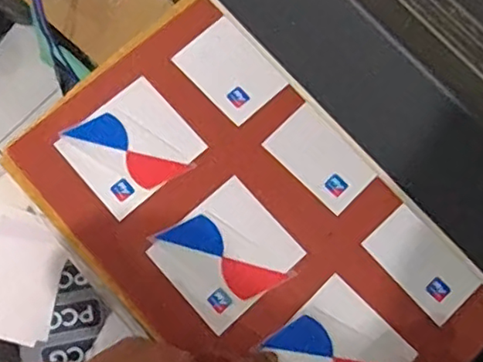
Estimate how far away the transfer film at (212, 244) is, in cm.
49.3
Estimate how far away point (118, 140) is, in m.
0.51
